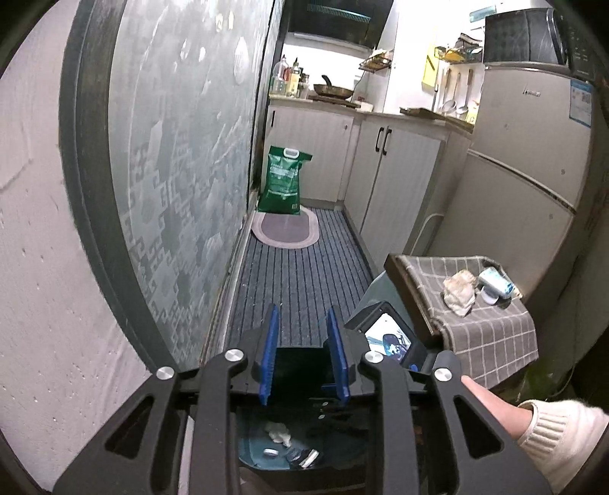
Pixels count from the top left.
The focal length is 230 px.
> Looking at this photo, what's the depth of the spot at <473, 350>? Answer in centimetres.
22.4 cm
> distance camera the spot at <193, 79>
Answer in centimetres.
24.8 cm
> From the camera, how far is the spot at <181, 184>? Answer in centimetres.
31.5 cm
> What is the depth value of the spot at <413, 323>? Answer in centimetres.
28.2 cm
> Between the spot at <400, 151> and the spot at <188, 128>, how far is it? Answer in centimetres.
82.6 cm
